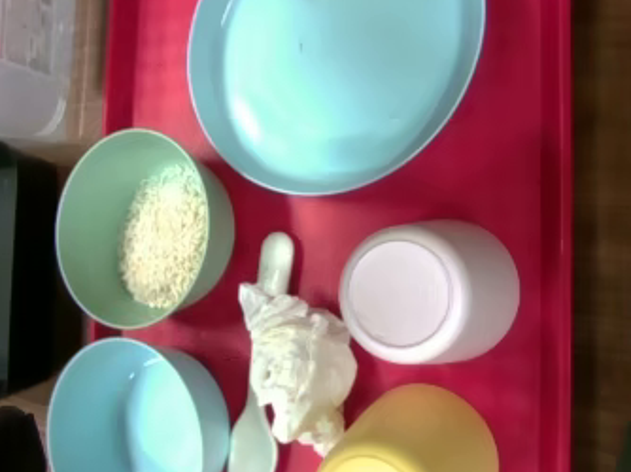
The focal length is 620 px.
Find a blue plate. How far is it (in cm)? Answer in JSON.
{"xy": [331, 67], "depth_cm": 36.5}
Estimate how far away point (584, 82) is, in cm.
31.0
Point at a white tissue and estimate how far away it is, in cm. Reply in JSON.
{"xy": [301, 367], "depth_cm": 32.2}
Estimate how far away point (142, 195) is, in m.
0.41
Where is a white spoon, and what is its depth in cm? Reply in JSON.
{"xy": [250, 444], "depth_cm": 36.0}
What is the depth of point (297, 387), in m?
0.32
